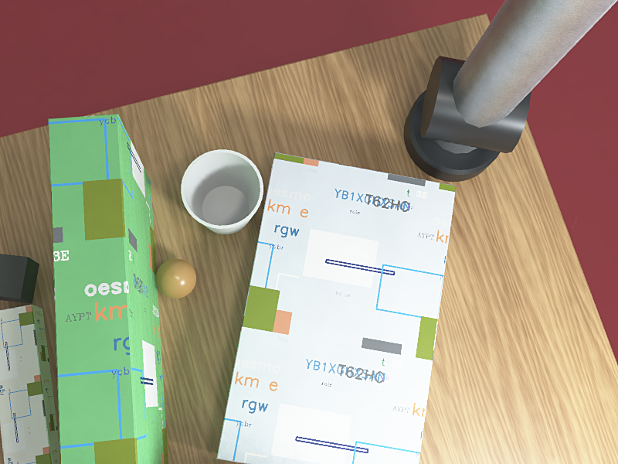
Prompt: Which is further into the scene, point column 86, row 117 or the ball at column 175, row 278?
Response: That would be the ball at column 175, row 278.

Prompt: How far does the camera sit from the cup at column 222, row 190, in m? No need to be exact.
Response: It's about 0.81m away.

Prompt: From the camera's viewpoint, is the box at column 339, row 318 closer in than point column 91, row 125? Reply YES or NO.
Response: NO

Prompt: For this image, determine the depth of point column 346, row 332. Give it in m. No need to be exact.
Response: 0.74m or so.

Prompt: Point column 354, row 452 vs point column 387, row 32: is the first one nearer the camera? Reply YES or NO.
Response: YES

Prompt: What's the spatial distance between point column 223, row 331 and point column 235, row 188, in m? No need to be exact.
Response: About 0.15m.

